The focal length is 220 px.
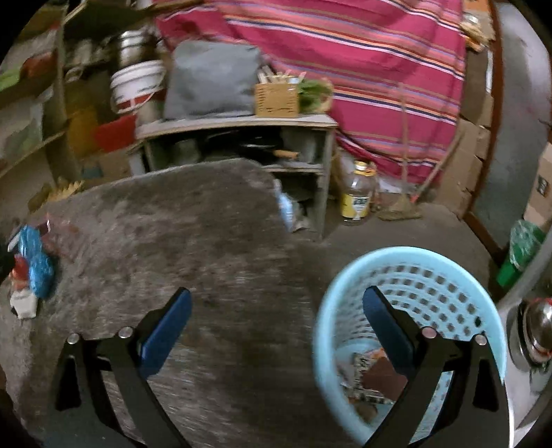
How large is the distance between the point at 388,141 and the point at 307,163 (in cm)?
64.2

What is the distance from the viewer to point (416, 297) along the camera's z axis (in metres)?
0.262

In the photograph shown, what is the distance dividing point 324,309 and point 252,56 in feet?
2.716

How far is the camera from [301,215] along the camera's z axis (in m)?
1.063

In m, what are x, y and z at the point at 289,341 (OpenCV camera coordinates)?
(0.012, 0.100, 0.163)

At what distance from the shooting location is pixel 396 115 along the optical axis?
0.984 metres

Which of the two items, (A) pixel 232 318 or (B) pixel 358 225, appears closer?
(A) pixel 232 318

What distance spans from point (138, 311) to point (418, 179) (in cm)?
155.4

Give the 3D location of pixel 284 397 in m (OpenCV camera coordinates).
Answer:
(0.006, 0.132, 0.124)

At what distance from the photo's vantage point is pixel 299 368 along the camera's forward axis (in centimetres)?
14.4

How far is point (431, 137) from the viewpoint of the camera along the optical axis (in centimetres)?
102.4

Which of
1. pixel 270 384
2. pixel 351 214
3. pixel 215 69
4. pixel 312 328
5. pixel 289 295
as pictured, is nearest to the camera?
pixel 270 384

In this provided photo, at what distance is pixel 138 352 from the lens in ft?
0.184

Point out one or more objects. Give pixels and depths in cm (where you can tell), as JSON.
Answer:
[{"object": "oil bottle", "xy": [356, 195], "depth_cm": 101.8}, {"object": "metal pot", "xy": [537, 327]}, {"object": "light blue basket", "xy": [485, 310]}]

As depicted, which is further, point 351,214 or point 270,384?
point 351,214

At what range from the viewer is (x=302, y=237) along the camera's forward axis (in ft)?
3.412

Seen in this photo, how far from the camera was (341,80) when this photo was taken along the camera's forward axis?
0.893 metres

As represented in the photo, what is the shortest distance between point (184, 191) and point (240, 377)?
0.338 meters
